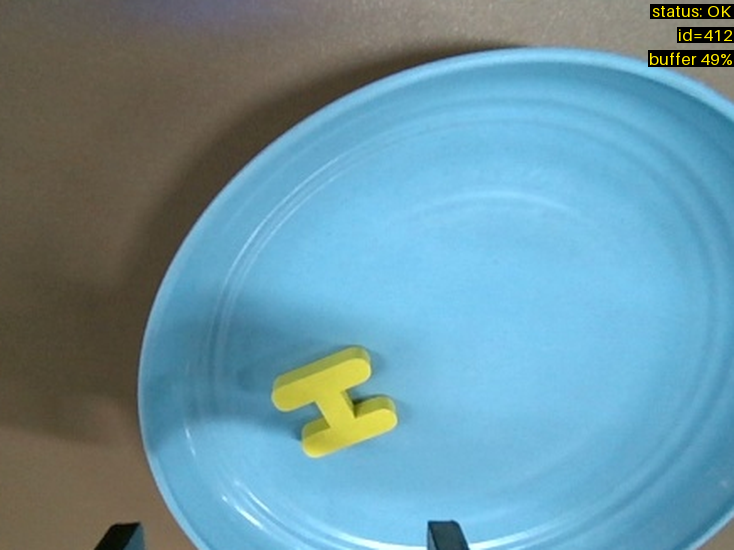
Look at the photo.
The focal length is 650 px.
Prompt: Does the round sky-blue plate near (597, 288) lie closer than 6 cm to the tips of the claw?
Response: no

